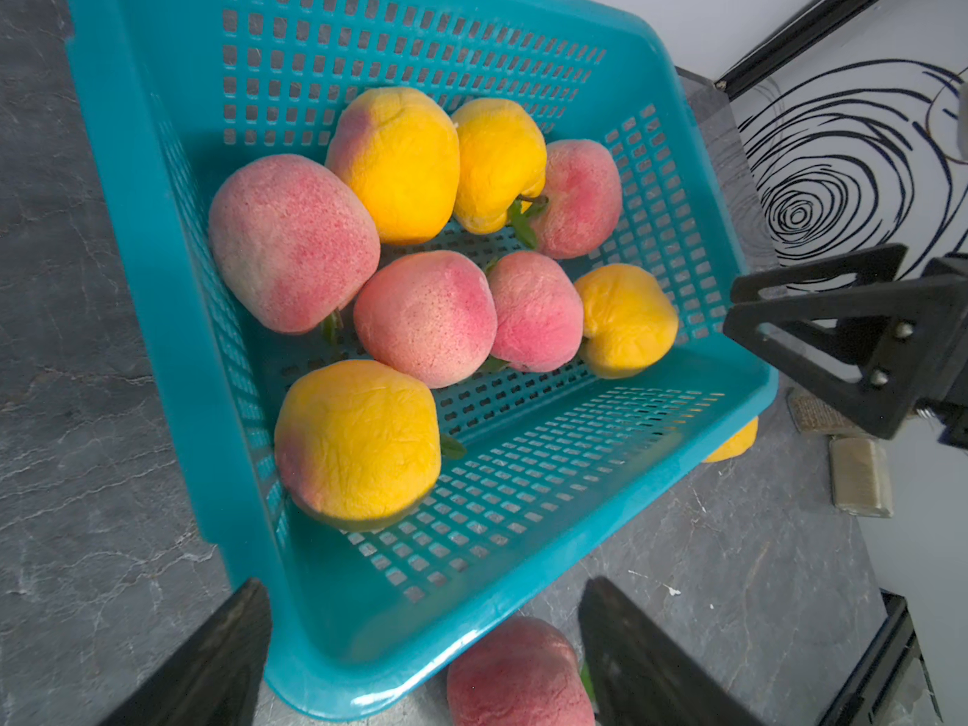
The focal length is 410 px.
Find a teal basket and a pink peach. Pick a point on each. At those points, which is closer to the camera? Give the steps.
Teal basket: pixel (214, 81), depth ~ 18.7 cm
Pink peach: pixel (291, 226), depth ~ 16.2 cm
Comparison: 16.2 < 18.7
Closer to the camera: pink peach
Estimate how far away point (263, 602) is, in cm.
9.1
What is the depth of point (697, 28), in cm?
53.2
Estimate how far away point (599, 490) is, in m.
0.191
